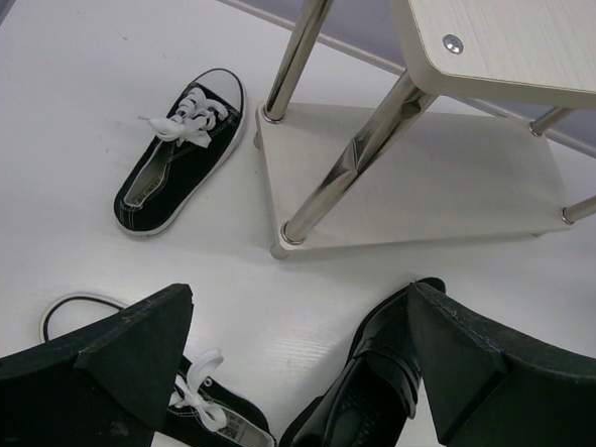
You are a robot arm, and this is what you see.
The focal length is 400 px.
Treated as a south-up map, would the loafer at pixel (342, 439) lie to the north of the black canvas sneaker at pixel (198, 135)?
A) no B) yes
B
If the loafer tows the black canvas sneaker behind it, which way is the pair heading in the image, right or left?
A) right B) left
A
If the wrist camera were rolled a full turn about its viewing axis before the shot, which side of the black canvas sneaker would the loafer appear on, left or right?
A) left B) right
B
